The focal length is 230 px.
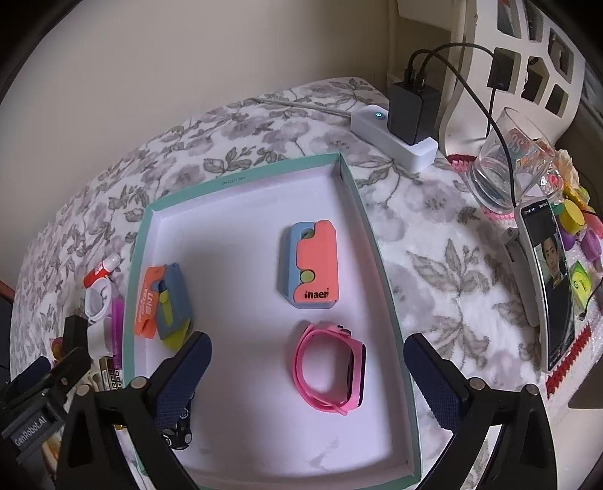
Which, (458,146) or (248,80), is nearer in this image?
(458,146)

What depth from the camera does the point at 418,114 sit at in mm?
168

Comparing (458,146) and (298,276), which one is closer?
(298,276)

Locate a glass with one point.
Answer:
[492, 173]

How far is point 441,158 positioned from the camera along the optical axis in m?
0.24

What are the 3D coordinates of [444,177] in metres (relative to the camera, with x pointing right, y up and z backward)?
(0.162, 0.103, -0.222)

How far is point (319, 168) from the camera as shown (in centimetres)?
22.5

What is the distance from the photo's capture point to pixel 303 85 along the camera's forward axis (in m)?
0.36

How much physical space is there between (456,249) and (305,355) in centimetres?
16.5

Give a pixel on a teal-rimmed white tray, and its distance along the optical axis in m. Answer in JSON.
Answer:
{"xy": [241, 177], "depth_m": 0.222}

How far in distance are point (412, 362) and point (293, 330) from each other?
10.0cm

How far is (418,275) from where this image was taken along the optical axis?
0.590 ft

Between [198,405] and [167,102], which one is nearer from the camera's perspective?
[198,405]

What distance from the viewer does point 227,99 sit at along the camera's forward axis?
1.175 feet

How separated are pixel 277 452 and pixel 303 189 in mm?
241

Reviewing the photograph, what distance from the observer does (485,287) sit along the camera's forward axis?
165 millimetres

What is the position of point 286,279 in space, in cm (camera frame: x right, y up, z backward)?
(-1.6, -1.1, -19.1)

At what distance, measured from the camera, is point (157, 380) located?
0.210 feet

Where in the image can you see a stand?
[523,276]

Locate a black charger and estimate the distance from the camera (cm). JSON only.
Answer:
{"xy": [407, 117], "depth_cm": 18.3}

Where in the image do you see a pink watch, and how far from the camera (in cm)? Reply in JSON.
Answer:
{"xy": [332, 371], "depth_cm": 15.6}

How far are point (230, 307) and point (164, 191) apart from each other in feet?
0.69
